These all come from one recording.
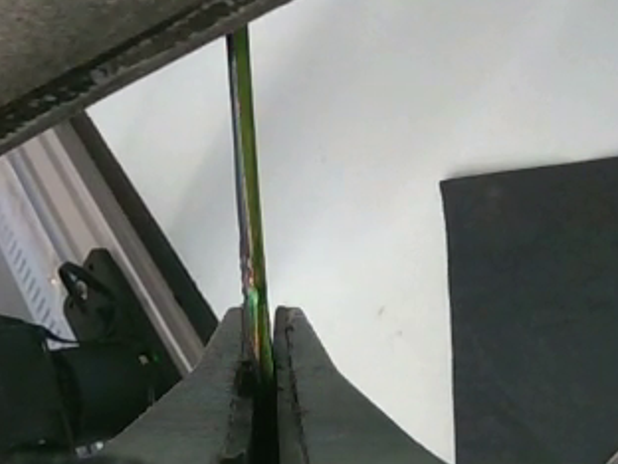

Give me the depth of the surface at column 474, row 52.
Estimated at 0.350 m.
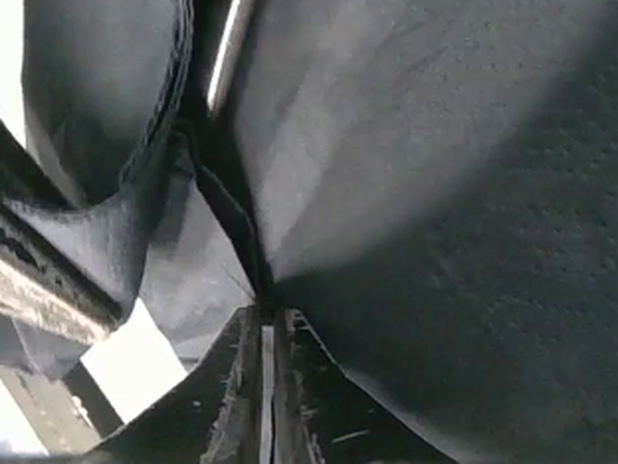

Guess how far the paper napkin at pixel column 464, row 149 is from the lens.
It's 0.099 m away.
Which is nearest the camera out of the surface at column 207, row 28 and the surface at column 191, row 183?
The surface at column 207, row 28 is closer.
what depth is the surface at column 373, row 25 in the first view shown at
Maybe 0.389 m.
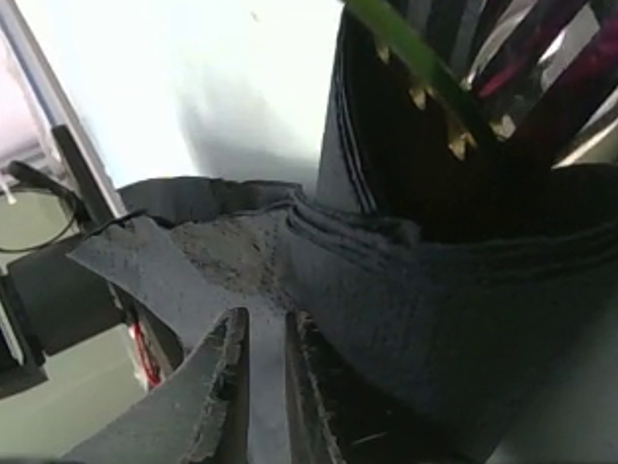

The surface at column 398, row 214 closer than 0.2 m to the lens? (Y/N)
Y
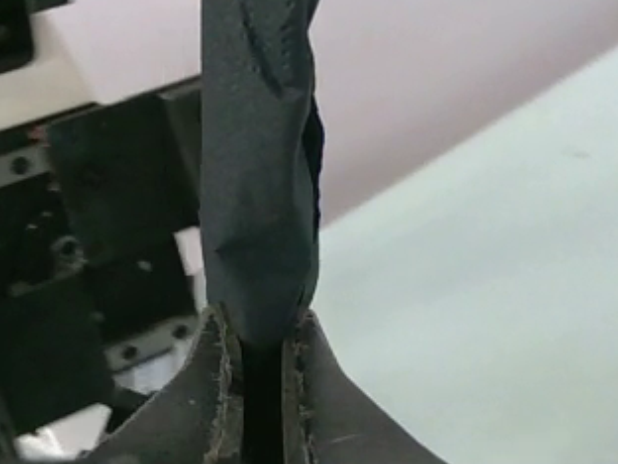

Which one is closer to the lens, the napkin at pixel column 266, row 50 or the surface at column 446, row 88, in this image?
The napkin at pixel column 266, row 50, by the look of it.
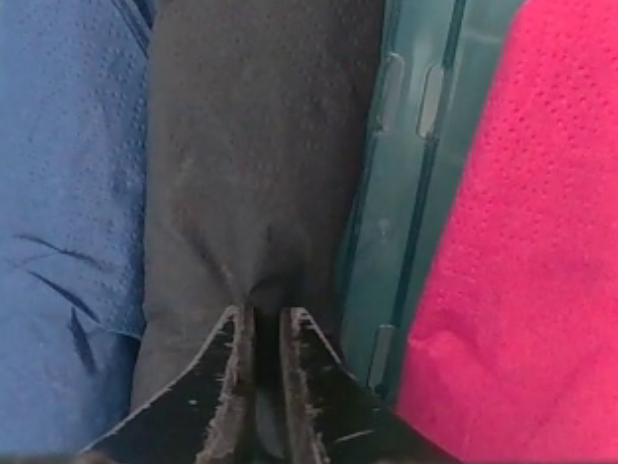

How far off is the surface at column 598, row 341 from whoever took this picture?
About 0.130 m.
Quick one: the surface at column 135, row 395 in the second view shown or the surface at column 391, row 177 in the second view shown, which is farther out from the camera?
My answer is the surface at column 135, row 395 in the second view shown.
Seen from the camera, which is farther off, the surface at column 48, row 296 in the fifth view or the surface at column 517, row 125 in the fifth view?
The surface at column 48, row 296 in the fifth view, by depth.
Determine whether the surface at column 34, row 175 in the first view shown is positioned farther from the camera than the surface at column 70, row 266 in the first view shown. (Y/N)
Y
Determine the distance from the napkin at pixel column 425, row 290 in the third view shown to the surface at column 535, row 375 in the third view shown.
~0.017 m
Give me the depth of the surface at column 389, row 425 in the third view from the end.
About 0.090 m.
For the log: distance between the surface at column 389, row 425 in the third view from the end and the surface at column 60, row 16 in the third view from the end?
They're about 0.293 m apart.
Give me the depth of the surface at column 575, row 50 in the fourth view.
The surface at column 575, row 50 in the fourth view sits about 0.799 m away.
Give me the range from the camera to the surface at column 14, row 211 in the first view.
The surface at column 14, row 211 in the first view sits about 0.637 m away.
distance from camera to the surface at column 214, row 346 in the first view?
The surface at column 214, row 346 in the first view sits about 0.121 m away.
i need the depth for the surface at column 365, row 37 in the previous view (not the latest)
The surface at column 365, row 37 in the previous view (not the latest) sits about 0.749 m away.
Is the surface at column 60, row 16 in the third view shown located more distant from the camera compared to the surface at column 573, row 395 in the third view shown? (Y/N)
Y
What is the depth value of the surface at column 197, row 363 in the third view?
About 0.111 m.
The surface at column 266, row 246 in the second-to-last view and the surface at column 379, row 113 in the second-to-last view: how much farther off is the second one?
The surface at column 379, row 113 in the second-to-last view sits 0.684 m further back.
